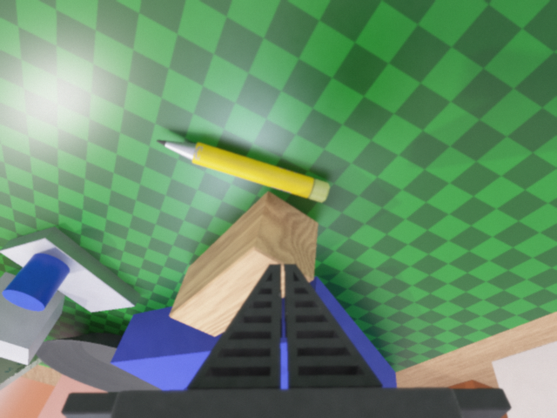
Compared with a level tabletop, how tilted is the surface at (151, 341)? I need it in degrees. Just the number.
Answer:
90
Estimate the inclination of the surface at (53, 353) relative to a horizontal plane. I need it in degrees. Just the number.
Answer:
33
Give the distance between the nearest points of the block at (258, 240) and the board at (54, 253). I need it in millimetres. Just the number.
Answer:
71
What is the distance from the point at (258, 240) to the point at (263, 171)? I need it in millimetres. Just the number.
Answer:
33
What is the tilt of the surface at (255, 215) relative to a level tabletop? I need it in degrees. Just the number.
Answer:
90
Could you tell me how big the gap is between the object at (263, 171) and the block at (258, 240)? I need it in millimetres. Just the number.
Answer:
9
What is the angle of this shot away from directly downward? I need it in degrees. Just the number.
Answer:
46
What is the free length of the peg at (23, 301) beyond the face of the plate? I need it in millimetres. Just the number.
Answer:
31
